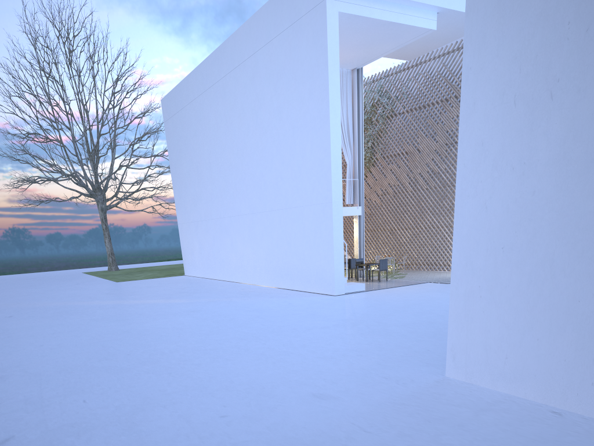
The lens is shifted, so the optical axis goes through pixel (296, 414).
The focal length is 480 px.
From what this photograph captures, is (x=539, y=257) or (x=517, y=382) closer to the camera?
(x=539, y=257)

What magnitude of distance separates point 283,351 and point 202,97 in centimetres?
870

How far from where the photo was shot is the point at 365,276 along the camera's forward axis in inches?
405

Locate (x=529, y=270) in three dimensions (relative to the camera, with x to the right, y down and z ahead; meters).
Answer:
(1.29, -0.80, 2.65)

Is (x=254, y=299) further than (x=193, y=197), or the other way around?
(x=193, y=197)

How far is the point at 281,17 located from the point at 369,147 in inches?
172

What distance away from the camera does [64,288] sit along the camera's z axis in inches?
476

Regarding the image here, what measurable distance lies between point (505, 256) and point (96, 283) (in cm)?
1258

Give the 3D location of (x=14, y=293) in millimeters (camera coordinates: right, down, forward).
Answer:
(-6933, -2977, 11700)

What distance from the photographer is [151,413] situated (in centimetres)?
301

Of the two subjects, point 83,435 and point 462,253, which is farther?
point 462,253

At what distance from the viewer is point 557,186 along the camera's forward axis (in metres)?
2.41

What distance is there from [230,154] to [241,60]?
63.9 inches

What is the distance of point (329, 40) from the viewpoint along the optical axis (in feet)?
21.3

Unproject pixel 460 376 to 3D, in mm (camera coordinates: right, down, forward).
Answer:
(1115, -262, 3247)

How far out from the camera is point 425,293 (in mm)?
7356

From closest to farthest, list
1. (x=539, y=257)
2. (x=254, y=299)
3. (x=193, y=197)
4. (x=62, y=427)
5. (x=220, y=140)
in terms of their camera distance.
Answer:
(x=539, y=257) → (x=62, y=427) → (x=254, y=299) → (x=220, y=140) → (x=193, y=197)

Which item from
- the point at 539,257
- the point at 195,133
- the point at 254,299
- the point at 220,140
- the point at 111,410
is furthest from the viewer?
the point at 195,133

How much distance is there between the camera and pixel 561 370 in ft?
8.60

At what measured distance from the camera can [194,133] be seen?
11.0 metres

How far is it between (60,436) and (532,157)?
298 cm

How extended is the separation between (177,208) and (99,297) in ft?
16.0

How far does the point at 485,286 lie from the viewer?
9.56 feet
